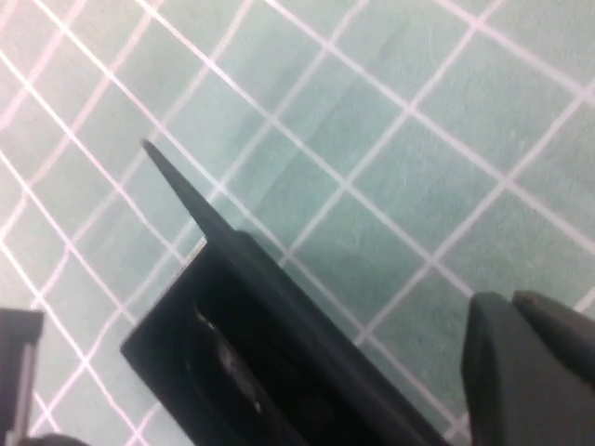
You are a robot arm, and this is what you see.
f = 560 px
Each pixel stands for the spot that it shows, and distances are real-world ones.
Any idea how far pixel x=271, y=38 is from pixel x=203, y=422? -> 17.1 centimetres
So how far away from us is pixel x=587, y=301 in this picture? -> 19.4 centimetres
Camera-to-pixel x=271, y=38 range? -> 26.1 centimetres
